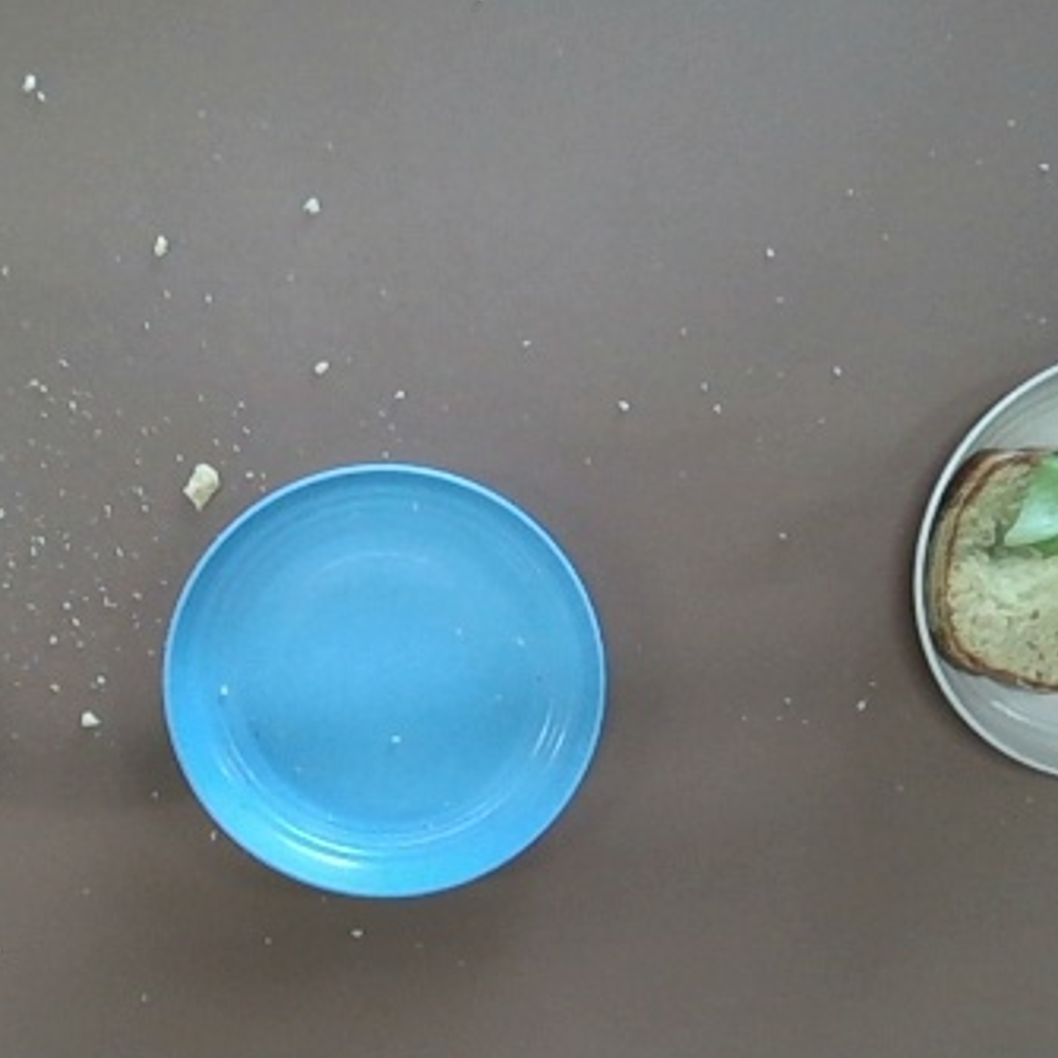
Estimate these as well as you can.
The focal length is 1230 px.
is the blue plate at (386, 677) thinner than 30 centimetres across
Return a boolean.
True
How far into the scene is the blue plate at (386, 677), counting from the camera? No need to be exact.
57 centimetres
